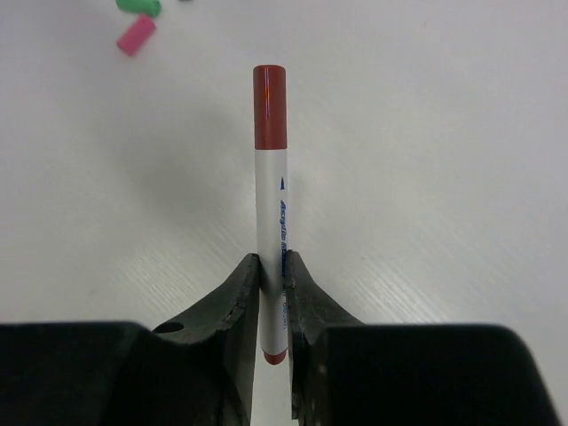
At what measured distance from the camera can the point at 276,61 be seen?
23.9cm

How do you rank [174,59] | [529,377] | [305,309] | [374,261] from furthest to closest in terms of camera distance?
[174,59]
[374,261]
[305,309]
[529,377]

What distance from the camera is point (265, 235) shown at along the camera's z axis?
0.448ft

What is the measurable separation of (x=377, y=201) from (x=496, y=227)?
0.077 meters

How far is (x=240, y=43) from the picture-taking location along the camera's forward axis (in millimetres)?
242

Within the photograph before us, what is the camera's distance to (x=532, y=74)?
0.228 meters

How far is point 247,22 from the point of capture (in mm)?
243

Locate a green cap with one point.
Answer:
[138, 6]

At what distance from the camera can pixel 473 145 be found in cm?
22.6

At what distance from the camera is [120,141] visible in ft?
0.787

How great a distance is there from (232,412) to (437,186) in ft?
0.643

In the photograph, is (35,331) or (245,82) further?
(245,82)

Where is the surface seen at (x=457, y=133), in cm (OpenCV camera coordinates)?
(11.2, -5.4, 22.8)

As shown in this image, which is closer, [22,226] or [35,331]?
[35,331]

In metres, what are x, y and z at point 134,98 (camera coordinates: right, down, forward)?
(-0.105, -0.082, 0.242)

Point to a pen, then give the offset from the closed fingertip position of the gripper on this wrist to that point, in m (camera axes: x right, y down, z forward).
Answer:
(271, 209), offset (0.000, -0.022, -0.016)

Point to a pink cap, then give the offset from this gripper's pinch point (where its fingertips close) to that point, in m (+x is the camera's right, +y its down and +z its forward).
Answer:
[136,34], offset (-0.100, -0.147, 0.095)

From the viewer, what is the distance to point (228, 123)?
237 millimetres

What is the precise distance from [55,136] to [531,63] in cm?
32.7

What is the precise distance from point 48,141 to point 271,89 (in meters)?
0.200
